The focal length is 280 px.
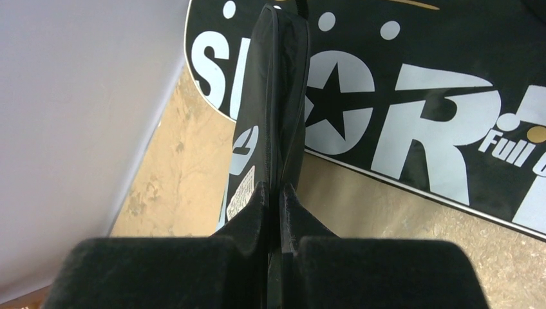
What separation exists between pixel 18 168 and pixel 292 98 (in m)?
0.460

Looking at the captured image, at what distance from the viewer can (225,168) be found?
1.360ft

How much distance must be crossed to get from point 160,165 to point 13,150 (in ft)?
0.646

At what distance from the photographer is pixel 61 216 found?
1.722 feet

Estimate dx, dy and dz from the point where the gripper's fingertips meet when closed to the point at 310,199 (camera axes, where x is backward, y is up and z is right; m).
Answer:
(-0.190, -0.033, 0.040)

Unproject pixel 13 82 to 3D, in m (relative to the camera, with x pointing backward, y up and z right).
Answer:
(-0.317, 0.088, -0.303)

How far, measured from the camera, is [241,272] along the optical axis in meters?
0.046

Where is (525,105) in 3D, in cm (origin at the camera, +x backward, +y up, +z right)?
(-19.9, 3.9, 17.8)

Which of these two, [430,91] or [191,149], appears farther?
[191,149]

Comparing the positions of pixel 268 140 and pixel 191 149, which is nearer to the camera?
pixel 268 140

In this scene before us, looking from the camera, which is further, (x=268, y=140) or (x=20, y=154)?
(x=20, y=154)

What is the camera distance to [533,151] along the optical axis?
0.199 metres

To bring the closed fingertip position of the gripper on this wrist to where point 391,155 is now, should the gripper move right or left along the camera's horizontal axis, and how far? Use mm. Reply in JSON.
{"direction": "right", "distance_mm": 107}

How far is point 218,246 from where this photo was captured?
0.112 ft

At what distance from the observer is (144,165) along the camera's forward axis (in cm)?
53.5

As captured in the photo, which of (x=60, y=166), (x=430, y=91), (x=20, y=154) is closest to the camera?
(x=430, y=91)

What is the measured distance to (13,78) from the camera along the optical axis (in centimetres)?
31.5

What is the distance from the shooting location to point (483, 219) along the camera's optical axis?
0.799 ft

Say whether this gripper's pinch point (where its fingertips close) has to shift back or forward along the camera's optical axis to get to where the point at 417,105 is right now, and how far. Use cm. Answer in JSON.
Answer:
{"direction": "forward", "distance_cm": 8.8}

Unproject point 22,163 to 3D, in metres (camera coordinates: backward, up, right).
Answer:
(-0.394, -0.007, -0.366)

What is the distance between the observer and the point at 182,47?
435 mm

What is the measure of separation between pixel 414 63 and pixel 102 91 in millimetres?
403

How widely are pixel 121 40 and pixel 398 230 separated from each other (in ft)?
1.340

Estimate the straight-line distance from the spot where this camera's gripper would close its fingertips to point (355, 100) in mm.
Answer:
158

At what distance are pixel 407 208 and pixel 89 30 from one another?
1.352 feet

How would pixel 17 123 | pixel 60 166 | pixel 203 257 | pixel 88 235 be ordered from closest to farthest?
pixel 203 257, pixel 17 123, pixel 60 166, pixel 88 235

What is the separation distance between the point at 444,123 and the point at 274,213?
0.645 ft
